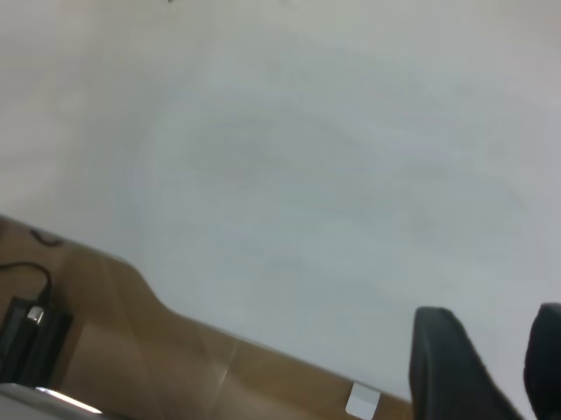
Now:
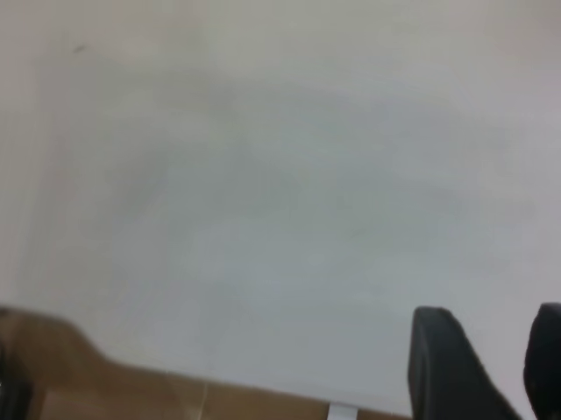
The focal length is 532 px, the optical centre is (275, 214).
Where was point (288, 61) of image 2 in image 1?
[384, 38]
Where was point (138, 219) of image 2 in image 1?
[211, 178]
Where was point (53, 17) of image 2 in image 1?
out of view
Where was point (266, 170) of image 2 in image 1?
[344, 148]
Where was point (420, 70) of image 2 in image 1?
[522, 66]
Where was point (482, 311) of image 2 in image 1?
hidden
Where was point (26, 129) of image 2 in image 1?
[115, 73]
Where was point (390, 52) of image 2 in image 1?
[493, 43]
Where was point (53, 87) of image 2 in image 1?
[146, 34]
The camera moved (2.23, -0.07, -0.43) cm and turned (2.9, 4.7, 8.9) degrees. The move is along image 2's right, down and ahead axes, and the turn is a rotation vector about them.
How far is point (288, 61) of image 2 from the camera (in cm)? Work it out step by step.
Match in image 1: (384, 38)
Lens distortion: small
With the camera's turn undone = (384, 38) rotated by (-2.9, -4.7, -8.9) degrees = (312, 58)
Shift in x = 312 - 288 = 24 px
Pixels from centre = 312 - 275 = 37 px
Depth = (focal length * move right - pixels from centre * move ahead) / shift = (532 * 2.23 - 37 * (-0.43)) / 24 = (1186.36 - (-15.91)) / 24 = 1202.27 / 24 = 50.1 cm
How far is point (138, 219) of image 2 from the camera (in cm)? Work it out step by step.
Match in image 1: (211, 178)
Lens distortion: small
With the camera's turn undone = (211, 178) rotated by (-2.9, -4.7, -8.9) degrees = (164, 218)
Shift in x = 164 - 138 = 26 px
Pixels from centre = 164 - 275 = -111 px
Depth = (focal length * move right - pixels from centre * move ahead) / shift = (532 * 2.23 - (-111) * (-0.43)) / 26 = (1186.36 - 47.73) / 26 = 1138.63 / 26 = 43.8 cm
